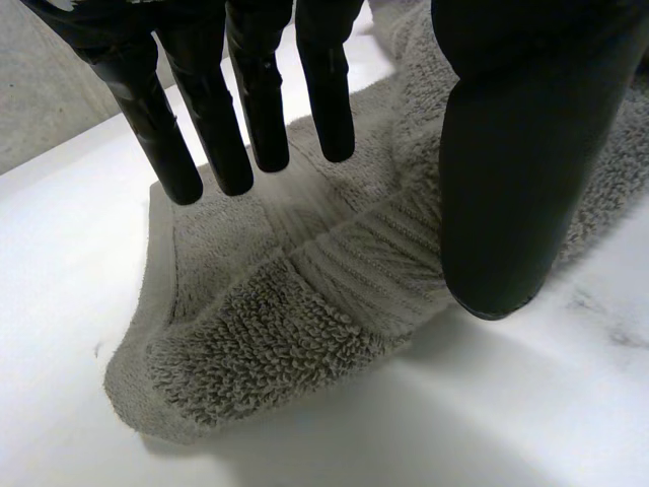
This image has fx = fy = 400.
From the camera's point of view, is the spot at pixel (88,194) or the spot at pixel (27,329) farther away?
the spot at pixel (88,194)

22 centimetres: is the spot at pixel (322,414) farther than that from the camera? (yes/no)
no

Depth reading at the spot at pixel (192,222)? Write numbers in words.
twenty-two centimetres

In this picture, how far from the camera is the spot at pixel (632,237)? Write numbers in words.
fourteen centimetres

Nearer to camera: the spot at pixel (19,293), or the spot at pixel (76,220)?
the spot at pixel (19,293)

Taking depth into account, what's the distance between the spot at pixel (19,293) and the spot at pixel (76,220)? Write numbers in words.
eight centimetres

